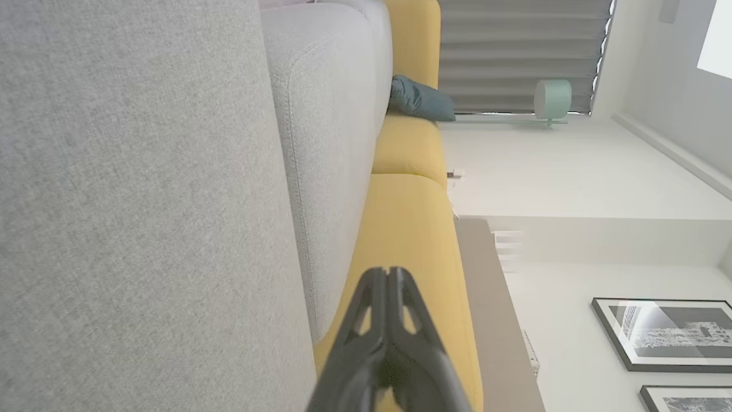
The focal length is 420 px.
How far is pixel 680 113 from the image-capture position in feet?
9.54

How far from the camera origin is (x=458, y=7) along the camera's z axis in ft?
11.40

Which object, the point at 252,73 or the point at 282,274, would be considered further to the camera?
the point at 282,274

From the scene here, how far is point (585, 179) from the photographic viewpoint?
2.48m

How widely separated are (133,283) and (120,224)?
28 millimetres

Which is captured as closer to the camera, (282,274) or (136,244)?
(136,244)

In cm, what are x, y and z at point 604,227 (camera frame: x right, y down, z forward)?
(122.0, 11.0, 207.0)

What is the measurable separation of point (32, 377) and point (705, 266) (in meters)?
2.79

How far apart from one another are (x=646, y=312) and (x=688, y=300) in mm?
263

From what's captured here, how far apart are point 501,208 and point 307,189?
1703 millimetres

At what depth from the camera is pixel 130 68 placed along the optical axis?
0.19 m

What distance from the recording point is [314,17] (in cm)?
102.8

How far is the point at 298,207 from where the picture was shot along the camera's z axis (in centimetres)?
66.0

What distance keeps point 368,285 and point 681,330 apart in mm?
2139

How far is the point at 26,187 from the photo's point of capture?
14.1 centimetres

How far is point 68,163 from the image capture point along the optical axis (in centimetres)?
15.8

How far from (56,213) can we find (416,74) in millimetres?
2761

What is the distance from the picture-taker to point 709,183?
237.5cm

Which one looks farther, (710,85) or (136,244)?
(710,85)

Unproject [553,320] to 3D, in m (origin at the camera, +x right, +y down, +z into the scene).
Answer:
(0.839, 0.512, 1.785)

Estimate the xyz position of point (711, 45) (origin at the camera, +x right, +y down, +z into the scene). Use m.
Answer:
(2.211, -1.036, 2.597)

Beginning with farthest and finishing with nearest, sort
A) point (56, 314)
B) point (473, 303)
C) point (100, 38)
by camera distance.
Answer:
point (473, 303)
point (100, 38)
point (56, 314)

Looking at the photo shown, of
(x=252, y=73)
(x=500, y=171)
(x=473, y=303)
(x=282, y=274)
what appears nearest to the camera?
(x=252, y=73)
